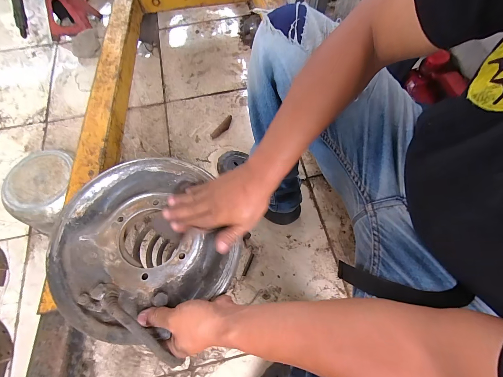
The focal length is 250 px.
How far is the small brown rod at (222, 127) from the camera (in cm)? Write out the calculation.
Edge pixels: (232, 117), (211, 139)
True span ≈ 10.1 cm
Span in the image = √((232 − 211)² + (139 − 117)²) = 30 px
Distance = focal length × true span ÷ span in the image = 250 × 10.1 ÷ 30 = 84.2 cm
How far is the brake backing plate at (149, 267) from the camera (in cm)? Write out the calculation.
Edge pixels: (171, 158), (171, 366)
True span ≈ 30.8 cm
Span in the image = 366 − 158 = 208 px
Distance = focal length × true span ÷ span in the image = 250 × 30.8 ÷ 208 = 37.0 cm
